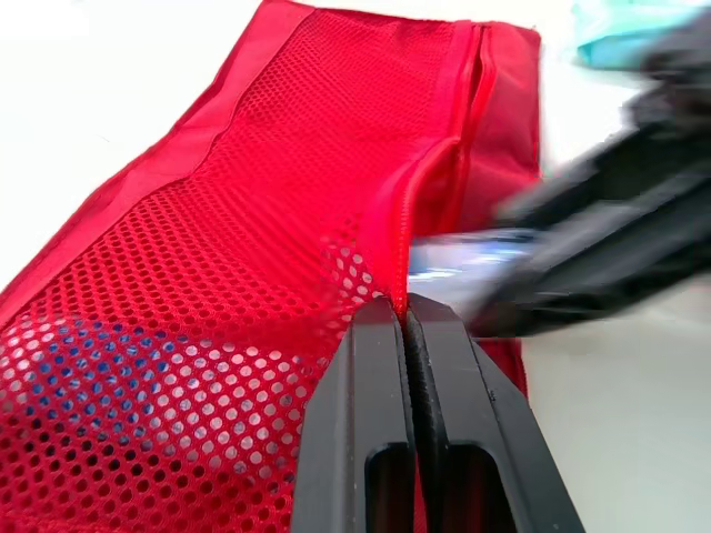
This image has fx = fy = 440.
[INFO] the spot at pixel <503, 379>-the spot at pixel <186, 460> closer to camera: The spot at pixel <503, 379>.
[INFO] depth reading for the spot at pixel <204, 322>: 4.8 inches.
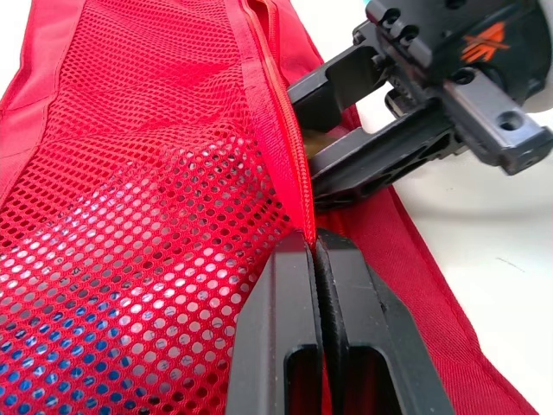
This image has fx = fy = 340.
[INFO] depth reading for the spot at pixel <83, 258>: 4.4 inches.
